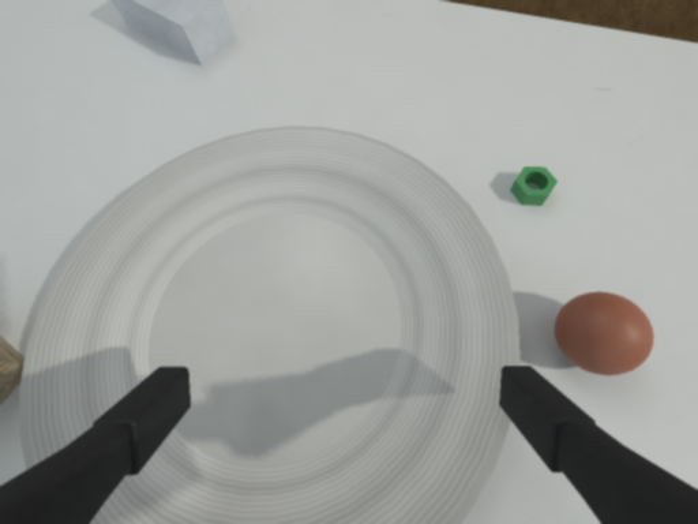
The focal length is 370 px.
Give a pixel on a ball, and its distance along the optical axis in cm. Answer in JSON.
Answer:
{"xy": [604, 333], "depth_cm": 12.1}

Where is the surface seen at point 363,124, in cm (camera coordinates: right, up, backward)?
(0.8, 7.6, -20.5)

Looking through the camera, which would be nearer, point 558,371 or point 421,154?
point 558,371

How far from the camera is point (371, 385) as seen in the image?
0.14 meters

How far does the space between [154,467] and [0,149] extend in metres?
0.22

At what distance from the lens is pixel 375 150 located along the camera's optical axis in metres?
0.17

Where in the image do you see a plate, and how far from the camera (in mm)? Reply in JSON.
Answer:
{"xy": [285, 336], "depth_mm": 155}

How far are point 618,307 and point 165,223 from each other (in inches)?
7.33

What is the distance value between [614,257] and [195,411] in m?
0.18

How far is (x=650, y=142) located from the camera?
183mm

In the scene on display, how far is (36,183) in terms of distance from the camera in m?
0.21

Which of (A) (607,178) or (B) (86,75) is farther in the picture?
(B) (86,75)

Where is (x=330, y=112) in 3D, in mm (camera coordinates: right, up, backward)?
(-10, 85, -211)

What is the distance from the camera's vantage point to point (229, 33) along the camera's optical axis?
241mm

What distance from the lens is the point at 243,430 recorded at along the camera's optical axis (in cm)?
14.1

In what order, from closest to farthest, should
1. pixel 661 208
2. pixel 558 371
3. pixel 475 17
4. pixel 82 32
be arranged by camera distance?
pixel 558 371 < pixel 661 208 < pixel 475 17 < pixel 82 32

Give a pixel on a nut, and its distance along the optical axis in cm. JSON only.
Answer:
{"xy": [536, 179], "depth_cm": 17.6}

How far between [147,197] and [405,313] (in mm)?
132

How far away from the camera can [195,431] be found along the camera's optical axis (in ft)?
0.47

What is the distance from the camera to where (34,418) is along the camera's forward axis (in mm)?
136
